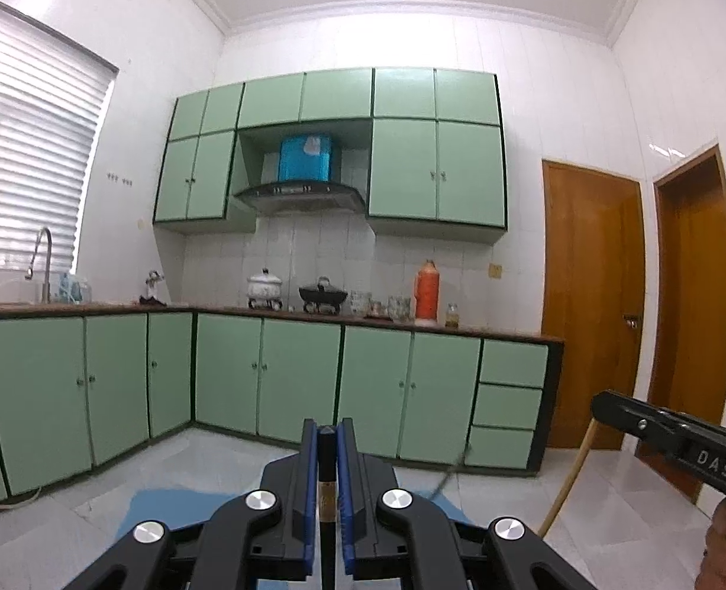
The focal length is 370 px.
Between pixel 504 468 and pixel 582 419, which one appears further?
pixel 582 419

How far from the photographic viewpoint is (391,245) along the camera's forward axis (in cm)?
239.8

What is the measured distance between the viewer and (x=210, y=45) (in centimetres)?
253.4

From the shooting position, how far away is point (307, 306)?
2.181m

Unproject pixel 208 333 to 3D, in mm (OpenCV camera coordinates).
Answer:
(-919, 218, 2023)

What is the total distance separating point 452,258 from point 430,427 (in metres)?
1.099

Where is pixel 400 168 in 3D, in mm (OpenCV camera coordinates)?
(222, -716, 1962)

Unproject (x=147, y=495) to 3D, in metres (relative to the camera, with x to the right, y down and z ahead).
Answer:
(-0.359, 0.332, 0.463)

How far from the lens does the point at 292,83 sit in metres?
2.096

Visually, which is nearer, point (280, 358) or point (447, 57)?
point (280, 358)

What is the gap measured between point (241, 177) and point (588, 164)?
2.484 meters

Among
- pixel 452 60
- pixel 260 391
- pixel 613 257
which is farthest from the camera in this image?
pixel 452 60

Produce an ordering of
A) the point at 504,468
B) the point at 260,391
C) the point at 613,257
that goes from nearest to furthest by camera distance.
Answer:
the point at 504,468
the point at 260,391
the point at 613,257

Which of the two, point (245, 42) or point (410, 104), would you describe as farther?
point (245, 42)

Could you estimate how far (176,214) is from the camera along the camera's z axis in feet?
7.242

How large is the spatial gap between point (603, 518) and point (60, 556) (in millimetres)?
2232

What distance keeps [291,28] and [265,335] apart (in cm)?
275.4

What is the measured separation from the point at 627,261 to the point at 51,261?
11.971ft

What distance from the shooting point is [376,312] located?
2.019 meters

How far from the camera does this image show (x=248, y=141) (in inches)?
91.27

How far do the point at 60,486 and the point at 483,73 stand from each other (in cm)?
313.7

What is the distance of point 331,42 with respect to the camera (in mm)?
2543

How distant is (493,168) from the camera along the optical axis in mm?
1877
